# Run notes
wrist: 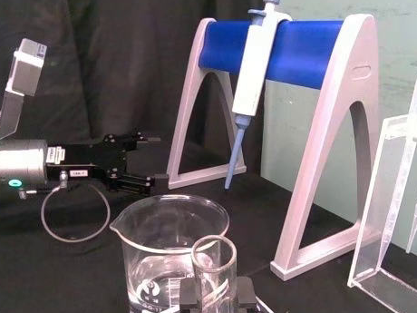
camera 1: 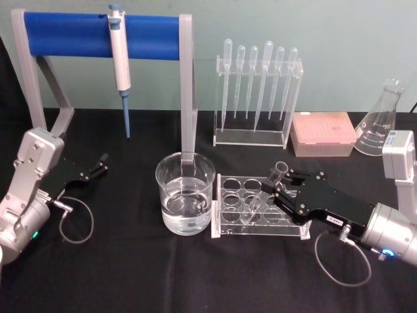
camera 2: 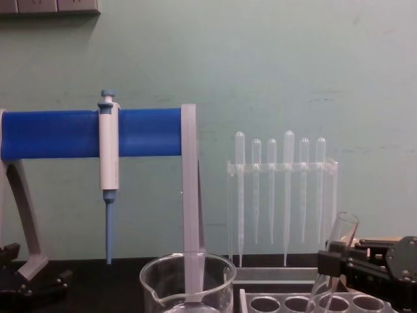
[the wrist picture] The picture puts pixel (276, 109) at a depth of 102.4 centimetres.
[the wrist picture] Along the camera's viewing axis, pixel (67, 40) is 78.7 centimetres out.
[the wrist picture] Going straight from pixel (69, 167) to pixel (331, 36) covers 32.4 centimetres.
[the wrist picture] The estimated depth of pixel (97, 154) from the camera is 44.6 centimetres.
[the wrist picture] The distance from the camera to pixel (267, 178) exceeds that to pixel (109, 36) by 27.5 centimetres.
